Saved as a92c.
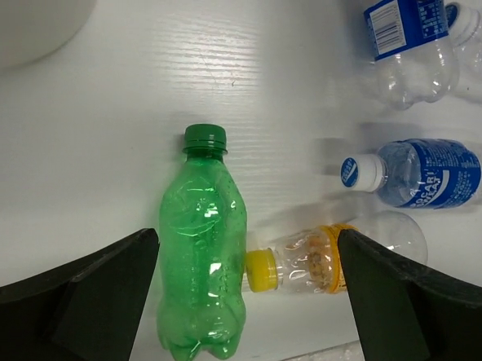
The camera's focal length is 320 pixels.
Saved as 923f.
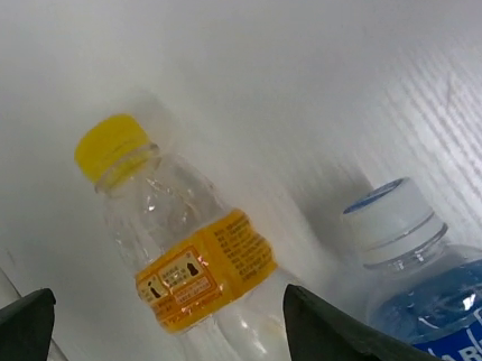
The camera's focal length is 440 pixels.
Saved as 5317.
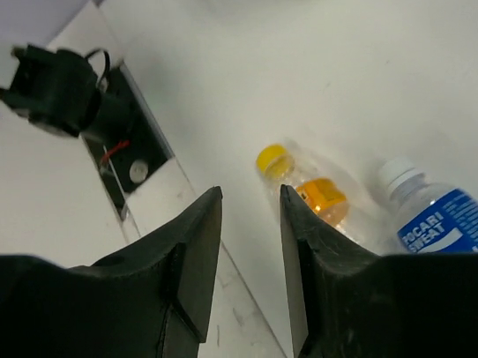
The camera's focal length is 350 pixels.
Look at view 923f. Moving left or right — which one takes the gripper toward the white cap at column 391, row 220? right
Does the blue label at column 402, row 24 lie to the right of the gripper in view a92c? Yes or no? yes
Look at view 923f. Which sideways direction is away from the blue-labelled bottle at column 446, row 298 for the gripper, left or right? left
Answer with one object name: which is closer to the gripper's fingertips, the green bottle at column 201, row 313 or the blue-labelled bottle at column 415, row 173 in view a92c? the green bottle
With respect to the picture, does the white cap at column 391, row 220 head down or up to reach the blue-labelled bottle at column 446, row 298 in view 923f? down
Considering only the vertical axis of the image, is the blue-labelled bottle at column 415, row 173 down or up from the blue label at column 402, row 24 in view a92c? down
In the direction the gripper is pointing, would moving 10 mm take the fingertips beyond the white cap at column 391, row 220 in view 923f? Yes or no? no
